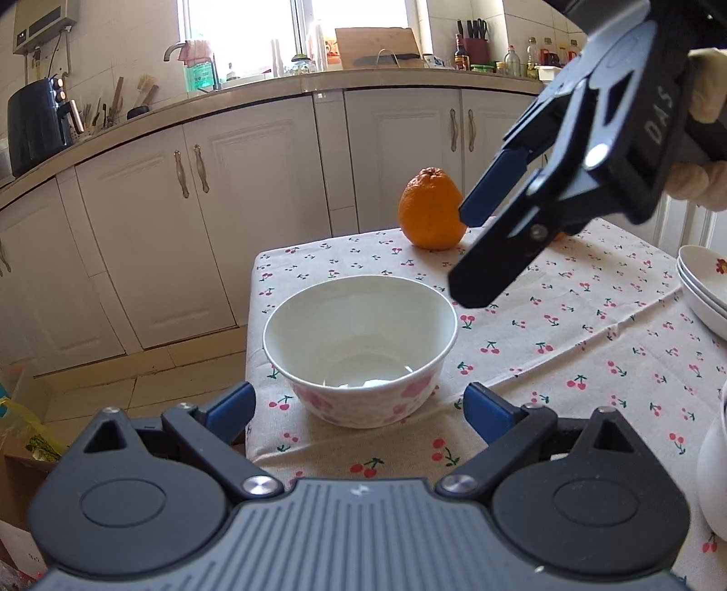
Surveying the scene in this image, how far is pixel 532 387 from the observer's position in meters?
0.198

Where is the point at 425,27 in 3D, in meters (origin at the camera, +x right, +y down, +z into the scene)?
(0.306, -1.301, 1.175)

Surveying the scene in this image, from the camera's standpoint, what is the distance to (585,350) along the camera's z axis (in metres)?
0.218

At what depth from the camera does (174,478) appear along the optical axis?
0.176ft

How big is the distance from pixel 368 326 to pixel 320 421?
0.074 metres

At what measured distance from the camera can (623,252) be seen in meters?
0.358

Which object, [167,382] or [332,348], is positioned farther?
[167,382]

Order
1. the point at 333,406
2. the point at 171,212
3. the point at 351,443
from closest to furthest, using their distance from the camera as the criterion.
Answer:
the point at 333,406 → the point at 351,443 → the point at 171,212

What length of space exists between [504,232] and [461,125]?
3.512 ft

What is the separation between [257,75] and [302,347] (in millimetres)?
1389

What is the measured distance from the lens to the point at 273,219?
37.81 inches

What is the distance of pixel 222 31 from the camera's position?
1020 millimetres

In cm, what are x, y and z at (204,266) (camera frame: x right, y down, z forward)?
(-48.2, -12.0, 96.5)

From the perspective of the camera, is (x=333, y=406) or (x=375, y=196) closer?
(x=333, y=406)

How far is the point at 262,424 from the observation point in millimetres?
195

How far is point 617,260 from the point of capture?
1.115ft

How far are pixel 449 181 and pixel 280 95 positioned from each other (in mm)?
657

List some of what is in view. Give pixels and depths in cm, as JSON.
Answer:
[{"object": "cherry-print tablecloth", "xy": [568, 346], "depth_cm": 22.6}]
